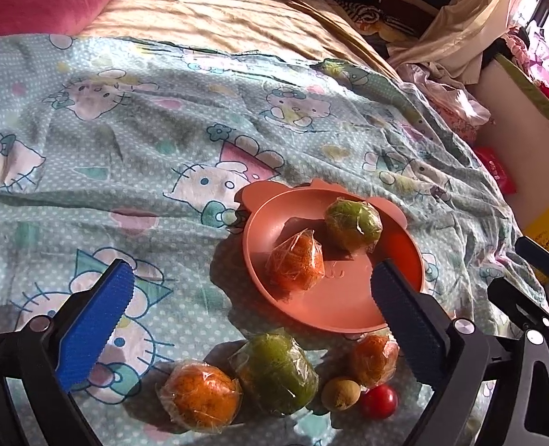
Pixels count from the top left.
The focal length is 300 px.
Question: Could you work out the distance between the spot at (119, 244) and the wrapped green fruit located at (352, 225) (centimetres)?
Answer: The distance is about 17.8 centimetres.

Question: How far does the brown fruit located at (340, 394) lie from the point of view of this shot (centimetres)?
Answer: It's 16.9 centimetres away.

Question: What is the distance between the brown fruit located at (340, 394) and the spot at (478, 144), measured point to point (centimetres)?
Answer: They're about 170.8 centimetres apart.

